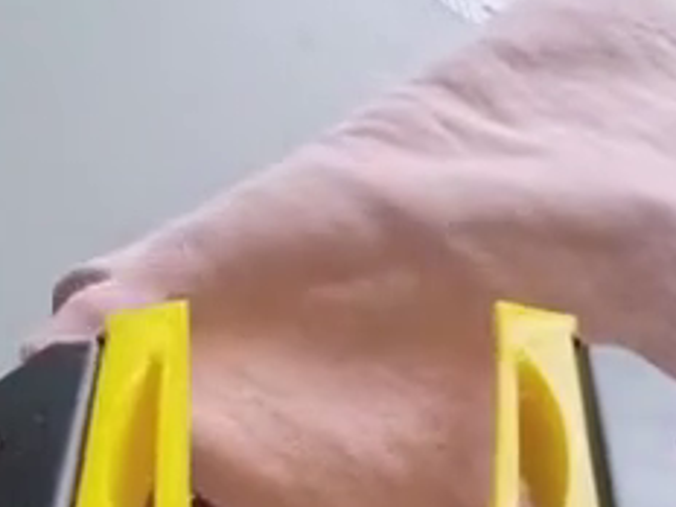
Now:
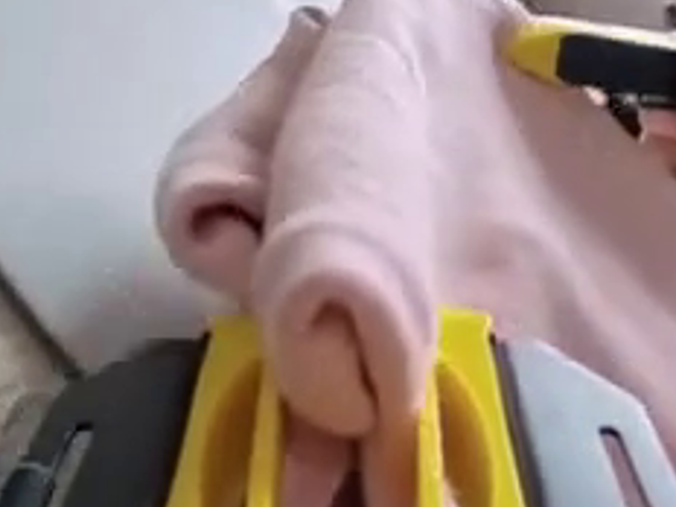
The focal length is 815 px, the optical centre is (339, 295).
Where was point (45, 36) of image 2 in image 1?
out of view
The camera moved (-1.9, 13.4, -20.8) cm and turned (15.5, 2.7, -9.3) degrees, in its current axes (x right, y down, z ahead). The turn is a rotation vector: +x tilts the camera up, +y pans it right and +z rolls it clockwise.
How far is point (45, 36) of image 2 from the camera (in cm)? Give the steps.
Same point in image 1: out of view, so can't triangulate
Depth by eye ~ 53.7 cm
